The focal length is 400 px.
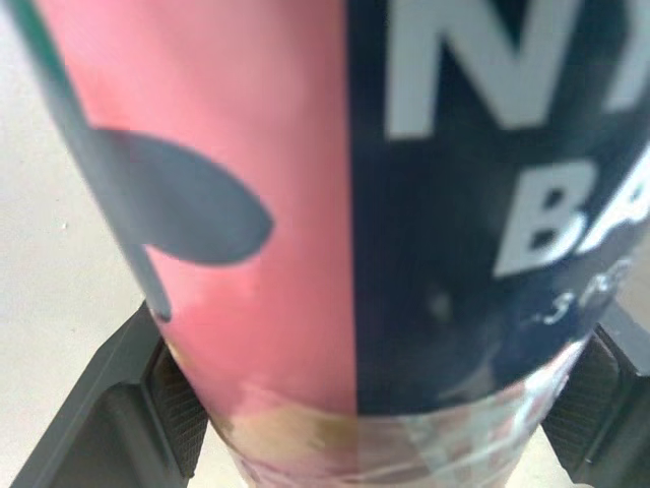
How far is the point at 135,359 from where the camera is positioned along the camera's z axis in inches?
2.37

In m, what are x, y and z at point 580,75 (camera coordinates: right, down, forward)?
(0.024, -0.016, 0.037)

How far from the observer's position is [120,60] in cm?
3.8

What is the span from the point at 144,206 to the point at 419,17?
36 millimetres

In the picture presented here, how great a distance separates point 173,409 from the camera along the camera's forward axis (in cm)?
6.3

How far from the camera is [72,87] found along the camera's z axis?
1.69 inches

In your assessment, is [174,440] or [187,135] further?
[174,440]

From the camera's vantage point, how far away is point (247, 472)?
72mm

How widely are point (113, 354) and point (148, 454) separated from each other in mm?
17

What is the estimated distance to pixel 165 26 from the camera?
0.034m

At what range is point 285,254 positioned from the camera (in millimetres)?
44

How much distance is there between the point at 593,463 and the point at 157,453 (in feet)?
0.229

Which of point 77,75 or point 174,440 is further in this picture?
point 174,440

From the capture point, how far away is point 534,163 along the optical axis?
4.0 cm

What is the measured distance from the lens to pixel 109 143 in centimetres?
4.4

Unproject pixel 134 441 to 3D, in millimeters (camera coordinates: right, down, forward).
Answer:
(-29, 30, 60)

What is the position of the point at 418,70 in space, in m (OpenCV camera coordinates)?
(0.008, -0.015, 0.034)

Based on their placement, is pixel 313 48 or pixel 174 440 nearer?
pixel 313 48

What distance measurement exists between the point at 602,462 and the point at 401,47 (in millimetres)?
69
